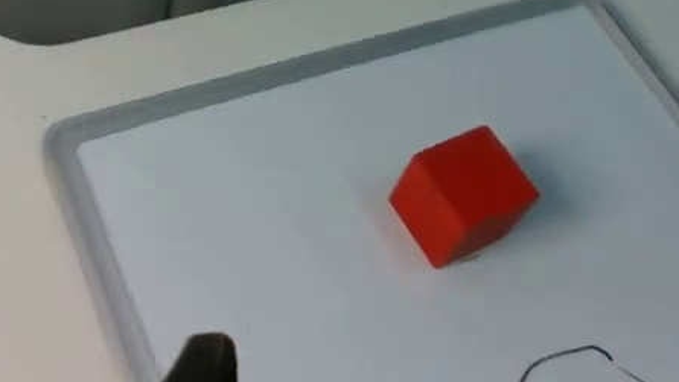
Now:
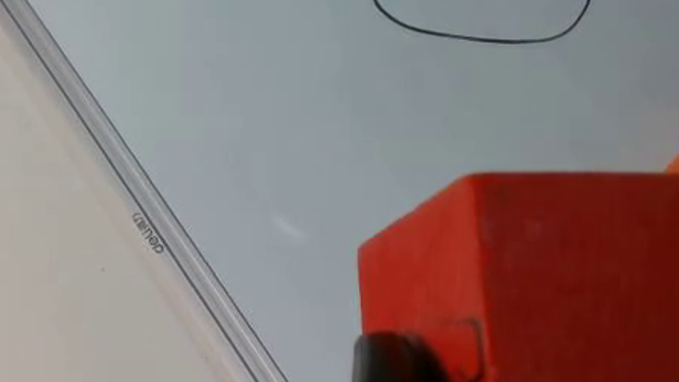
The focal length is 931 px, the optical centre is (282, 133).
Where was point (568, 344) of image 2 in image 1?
out of view
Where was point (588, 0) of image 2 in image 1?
out of view
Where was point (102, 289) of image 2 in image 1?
out of view
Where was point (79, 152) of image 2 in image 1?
out of view
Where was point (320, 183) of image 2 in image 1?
out of view
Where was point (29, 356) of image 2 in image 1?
out of view
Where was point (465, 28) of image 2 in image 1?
out of view
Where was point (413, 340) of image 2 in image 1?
on the gripper
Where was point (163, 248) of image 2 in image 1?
out of view
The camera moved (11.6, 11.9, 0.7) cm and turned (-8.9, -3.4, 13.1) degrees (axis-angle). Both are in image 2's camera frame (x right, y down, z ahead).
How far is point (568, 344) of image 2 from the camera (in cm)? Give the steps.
In image 1: out of view, so can't triangulate
Depth ≈ 9.7 cm
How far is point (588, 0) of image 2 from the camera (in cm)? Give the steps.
In image 1: out of view, so can't triangulate
Depth ≈ 46.4 cm
